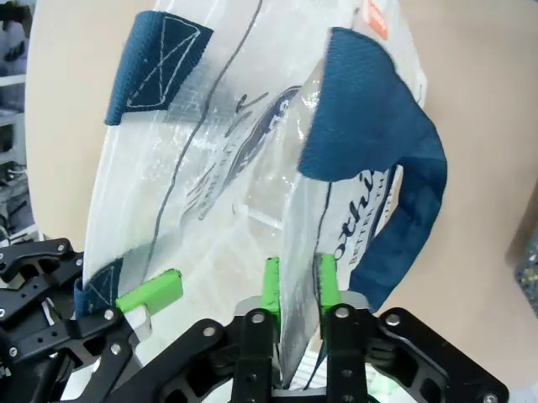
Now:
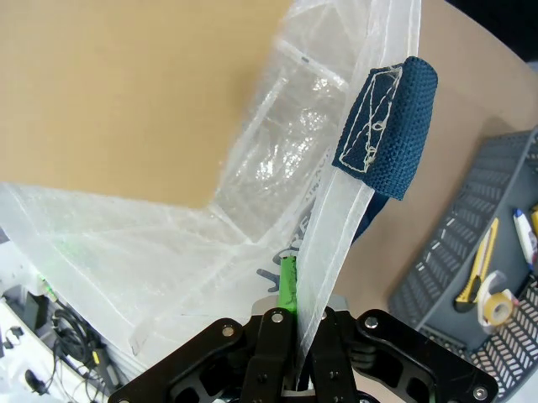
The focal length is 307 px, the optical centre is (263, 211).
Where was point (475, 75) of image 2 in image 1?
[496, 44]
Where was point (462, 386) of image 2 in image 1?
on the gripper
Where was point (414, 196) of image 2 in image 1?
[469, 193]
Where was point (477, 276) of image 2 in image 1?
out of view
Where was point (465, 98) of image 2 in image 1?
[493, 73]
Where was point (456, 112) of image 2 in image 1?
[488, 92]
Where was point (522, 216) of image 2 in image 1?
out of view
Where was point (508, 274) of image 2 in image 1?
out of view
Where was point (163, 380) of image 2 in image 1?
on the gripper
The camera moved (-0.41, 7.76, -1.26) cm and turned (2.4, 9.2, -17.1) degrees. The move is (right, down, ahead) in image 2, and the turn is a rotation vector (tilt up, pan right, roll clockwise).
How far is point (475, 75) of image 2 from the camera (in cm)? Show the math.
Match in image 1: (496, 44)
Lens distortion: too large to triangulate
Estimated depth ~ 31.2 cm
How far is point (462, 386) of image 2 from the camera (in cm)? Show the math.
Match in image 1: it moves with the camera, so can't triangulate
Estimated depth ~ 6.1 cm
